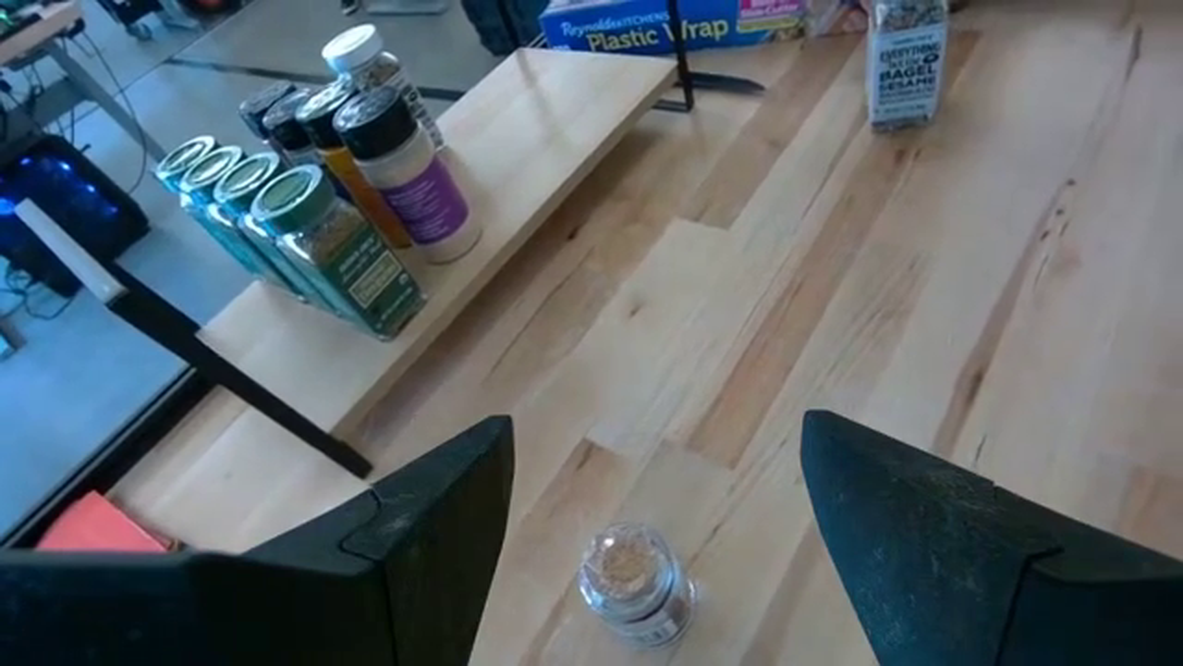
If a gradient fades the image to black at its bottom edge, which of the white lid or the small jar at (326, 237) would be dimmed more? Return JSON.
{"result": "the small jar"}

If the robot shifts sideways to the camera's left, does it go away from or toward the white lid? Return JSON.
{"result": "toward"}

